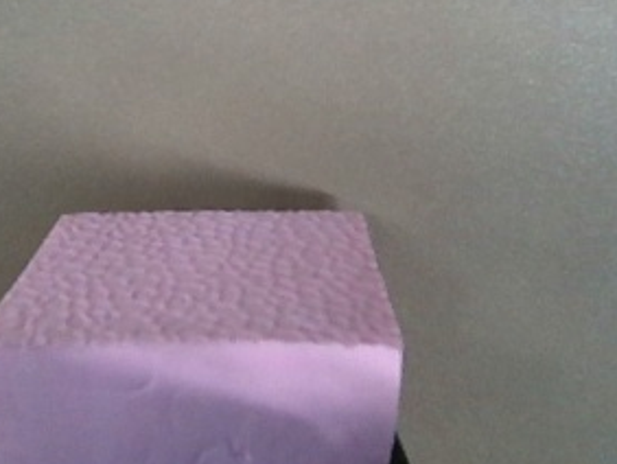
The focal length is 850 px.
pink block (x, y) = (184, 364)
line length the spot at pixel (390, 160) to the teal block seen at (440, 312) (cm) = no teal block in this image
